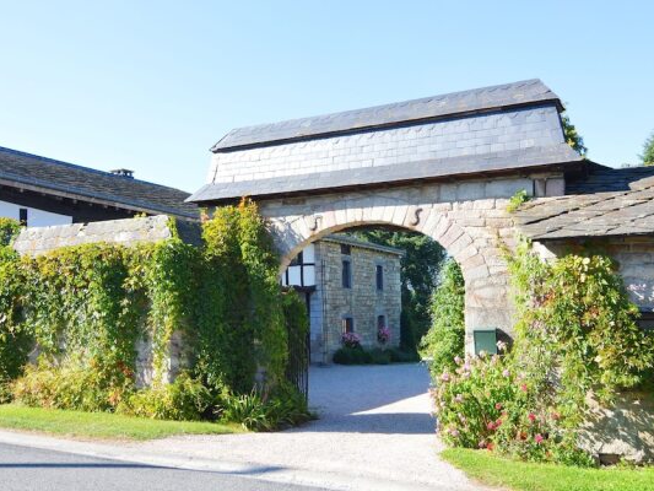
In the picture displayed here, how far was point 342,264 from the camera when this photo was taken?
25.5 metres

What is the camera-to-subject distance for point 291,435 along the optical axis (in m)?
9.16

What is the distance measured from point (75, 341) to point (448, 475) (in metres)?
6.58

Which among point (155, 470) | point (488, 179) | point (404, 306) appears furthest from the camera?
point (404, 306)

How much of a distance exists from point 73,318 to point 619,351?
798 centimetres

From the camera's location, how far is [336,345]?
24.3m

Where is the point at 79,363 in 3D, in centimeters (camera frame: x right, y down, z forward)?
(-388, 185, 1040)

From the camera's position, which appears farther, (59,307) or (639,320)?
(59,307)

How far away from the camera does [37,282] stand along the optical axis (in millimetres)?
10866

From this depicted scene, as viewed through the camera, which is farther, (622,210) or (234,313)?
(234,313)

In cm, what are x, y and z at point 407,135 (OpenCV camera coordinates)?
(117, -158, 941)

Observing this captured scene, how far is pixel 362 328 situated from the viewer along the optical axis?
2618 centimetres

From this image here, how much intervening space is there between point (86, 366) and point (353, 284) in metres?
16.3

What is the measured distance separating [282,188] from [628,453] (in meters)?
5.73

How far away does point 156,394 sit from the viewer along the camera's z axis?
9639 mm

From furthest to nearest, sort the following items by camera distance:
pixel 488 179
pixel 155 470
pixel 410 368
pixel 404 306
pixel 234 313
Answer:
pixel 404 306, pixel 410 368, pixel 234 313, pixel 488 179, pixel 155 470

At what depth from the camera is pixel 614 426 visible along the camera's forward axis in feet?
23.0

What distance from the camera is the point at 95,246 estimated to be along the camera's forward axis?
10.3 meters

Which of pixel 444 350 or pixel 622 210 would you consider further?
pixel 444 350

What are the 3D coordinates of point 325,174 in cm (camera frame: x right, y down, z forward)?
(-2, -104, 969)

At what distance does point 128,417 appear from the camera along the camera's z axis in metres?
9.46

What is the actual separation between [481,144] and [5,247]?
8.27 metres

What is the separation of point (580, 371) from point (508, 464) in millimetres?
1264
